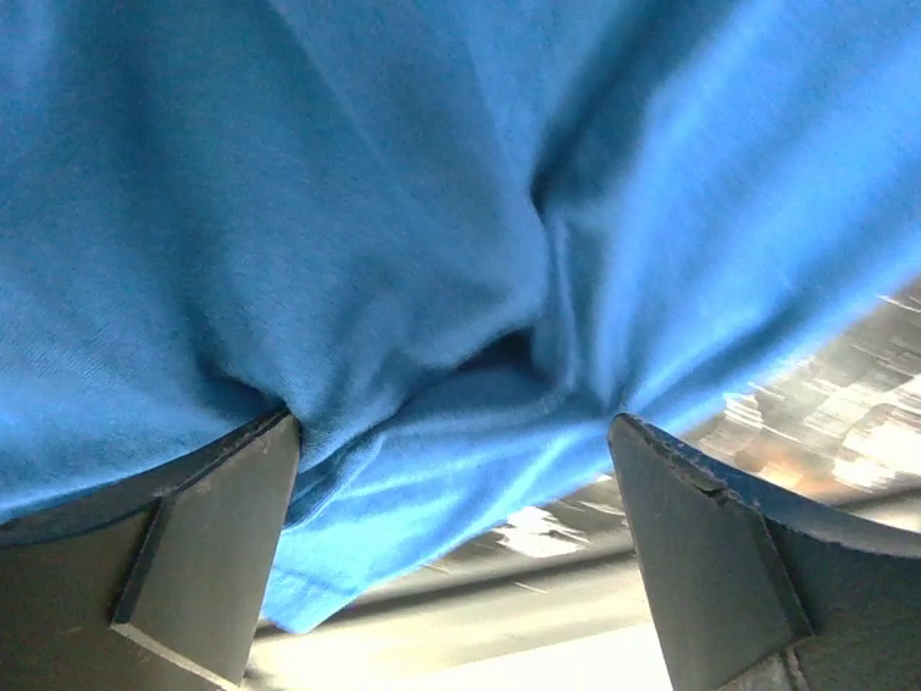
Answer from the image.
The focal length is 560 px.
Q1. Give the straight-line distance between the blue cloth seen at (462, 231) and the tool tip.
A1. roughly 5.5 cm

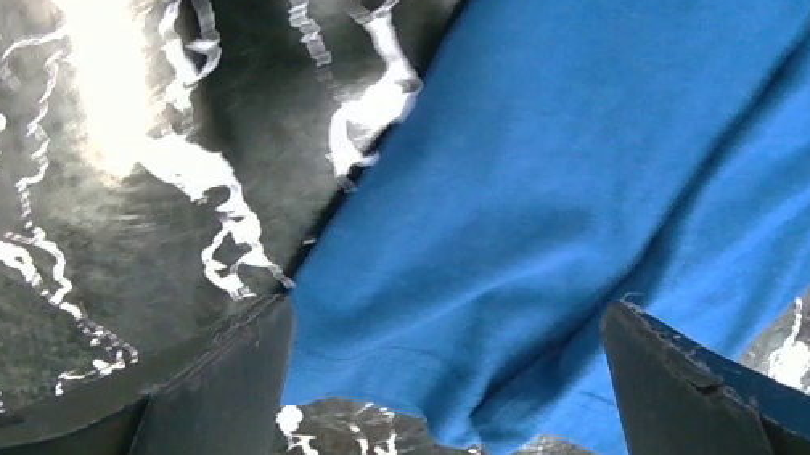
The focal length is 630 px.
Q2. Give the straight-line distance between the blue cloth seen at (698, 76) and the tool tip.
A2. roughly 11.4 cm

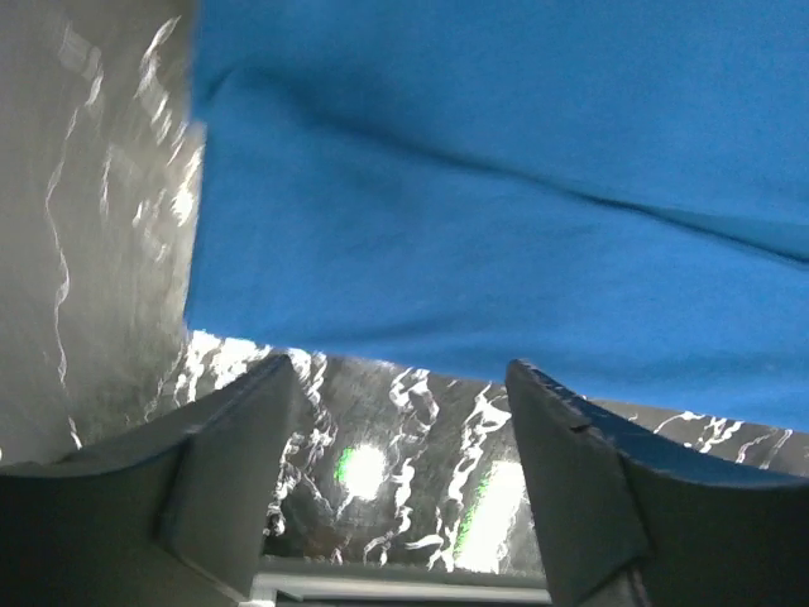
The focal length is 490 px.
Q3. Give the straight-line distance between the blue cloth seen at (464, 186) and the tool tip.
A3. roughly 10.5 cm

